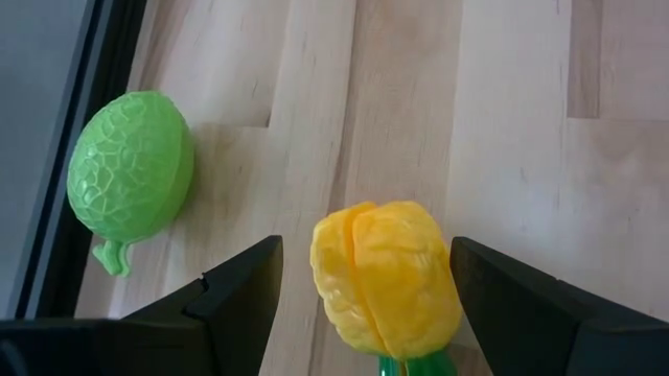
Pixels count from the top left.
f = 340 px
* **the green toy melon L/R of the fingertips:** left
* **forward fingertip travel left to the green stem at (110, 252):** 4 cm
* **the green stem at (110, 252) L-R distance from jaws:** 11 cm to the left
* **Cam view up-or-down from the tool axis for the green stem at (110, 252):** down
